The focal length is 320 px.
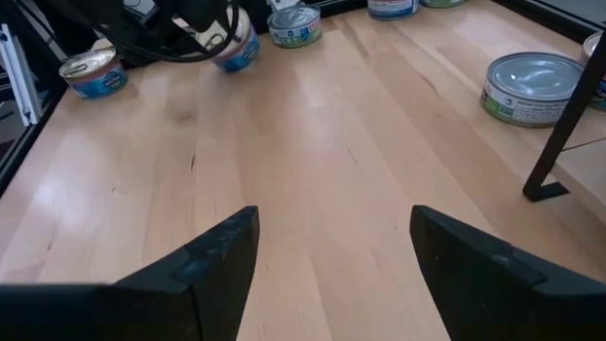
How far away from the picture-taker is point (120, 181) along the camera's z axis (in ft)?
1.181

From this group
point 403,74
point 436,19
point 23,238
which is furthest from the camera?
point 436,19

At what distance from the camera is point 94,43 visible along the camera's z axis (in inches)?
22.78

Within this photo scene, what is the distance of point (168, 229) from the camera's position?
301 millimetres

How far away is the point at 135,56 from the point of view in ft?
1.184

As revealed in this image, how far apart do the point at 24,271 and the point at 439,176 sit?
395 mm

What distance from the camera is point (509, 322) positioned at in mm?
62

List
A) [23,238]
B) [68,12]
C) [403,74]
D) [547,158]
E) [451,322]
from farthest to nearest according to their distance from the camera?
1. [403,74]
2. [23,238]
3. [68,12]
4. [547,158]
5. [451,322]

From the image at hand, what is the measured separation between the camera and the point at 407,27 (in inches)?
18.92

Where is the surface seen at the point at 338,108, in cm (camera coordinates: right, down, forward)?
(4.2, -7.4, 38.0)

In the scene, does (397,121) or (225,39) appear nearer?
(397,121)

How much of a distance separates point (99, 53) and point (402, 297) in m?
0.562

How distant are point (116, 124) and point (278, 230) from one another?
31.6 centimetres

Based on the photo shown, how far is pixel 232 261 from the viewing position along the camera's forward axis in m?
0.081

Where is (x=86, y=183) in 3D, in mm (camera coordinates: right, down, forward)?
(-253, 15, 367)

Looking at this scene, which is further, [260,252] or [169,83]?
[169,83]

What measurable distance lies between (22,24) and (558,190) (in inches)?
27.74

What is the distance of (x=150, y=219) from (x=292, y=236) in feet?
0.484

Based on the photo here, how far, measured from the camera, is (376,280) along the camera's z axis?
0.768ft

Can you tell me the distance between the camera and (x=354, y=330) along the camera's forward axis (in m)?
0.213

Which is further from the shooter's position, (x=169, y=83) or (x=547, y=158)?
(x=169, y=83)

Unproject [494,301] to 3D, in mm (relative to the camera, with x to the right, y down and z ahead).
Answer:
(40, 28, 66)

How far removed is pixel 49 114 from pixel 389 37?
54.1 cm
